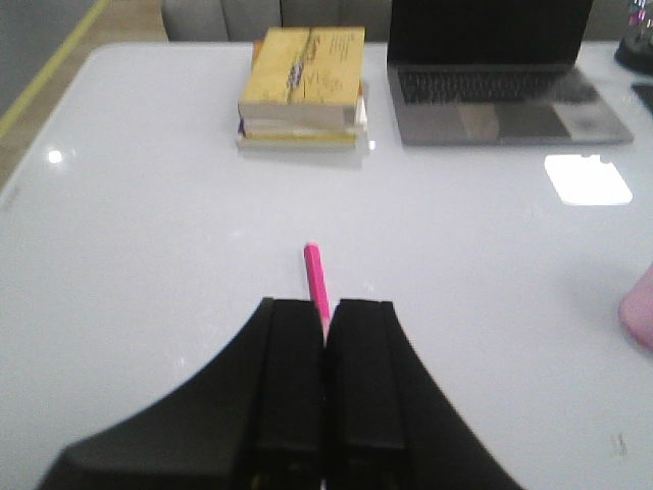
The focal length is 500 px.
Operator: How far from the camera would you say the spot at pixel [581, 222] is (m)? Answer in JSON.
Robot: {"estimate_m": 0.546}
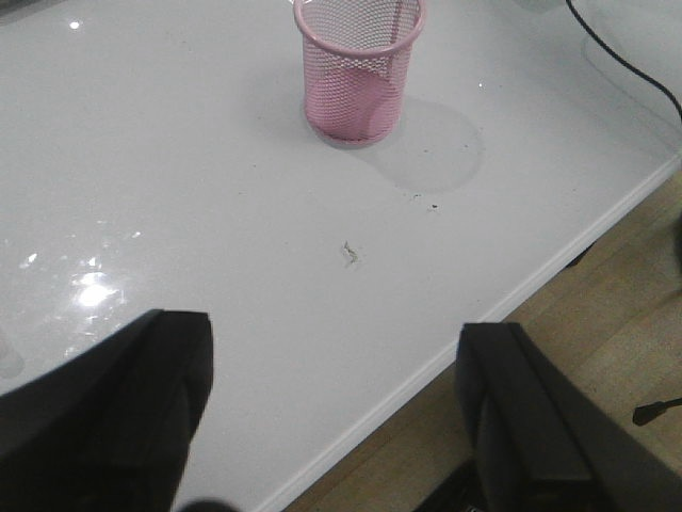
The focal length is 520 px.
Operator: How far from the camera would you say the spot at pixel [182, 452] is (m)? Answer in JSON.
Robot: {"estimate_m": 0.099}
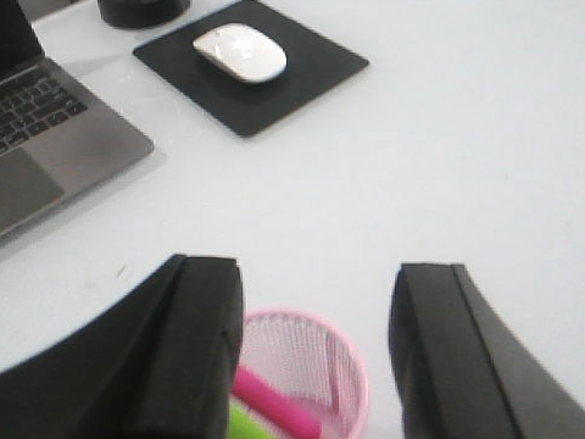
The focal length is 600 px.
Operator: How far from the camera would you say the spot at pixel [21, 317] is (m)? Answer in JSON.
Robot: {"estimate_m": 0.424}
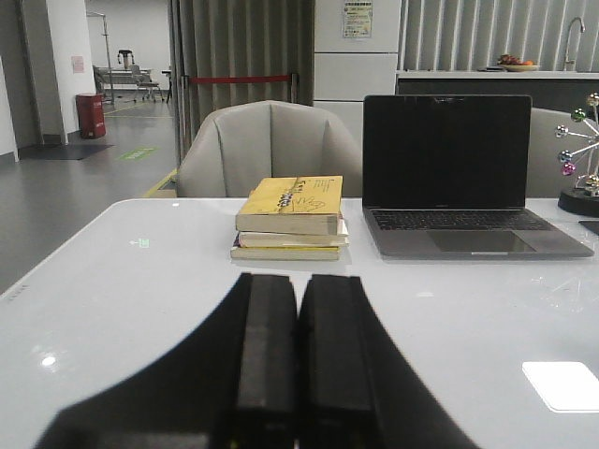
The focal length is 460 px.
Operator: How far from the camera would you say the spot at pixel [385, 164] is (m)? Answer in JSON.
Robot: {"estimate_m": 0.787}
